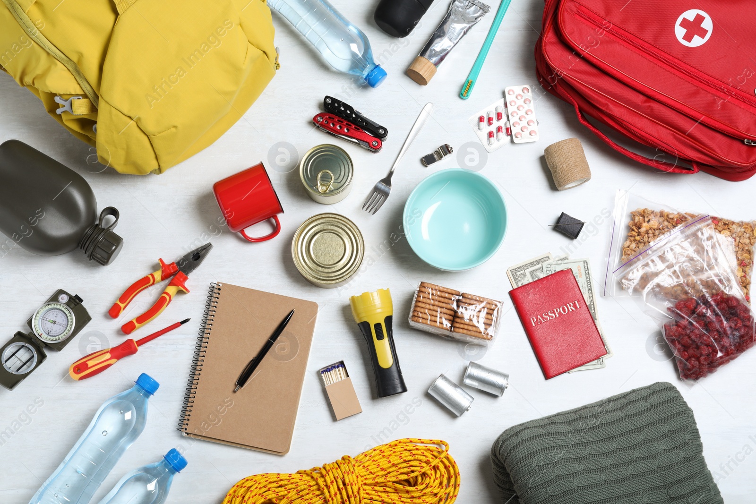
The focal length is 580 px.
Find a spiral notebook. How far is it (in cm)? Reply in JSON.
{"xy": [228, 359], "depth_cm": 76.1}
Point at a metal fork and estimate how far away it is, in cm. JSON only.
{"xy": [385, 181], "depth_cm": 79.1}
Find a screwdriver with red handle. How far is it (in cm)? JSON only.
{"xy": [112, 355], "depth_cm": 74.2}
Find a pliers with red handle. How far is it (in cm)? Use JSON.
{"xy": [156, 278], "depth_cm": 75.7}
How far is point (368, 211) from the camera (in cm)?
79.4
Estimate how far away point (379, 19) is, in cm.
79.5
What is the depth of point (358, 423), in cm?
76.2
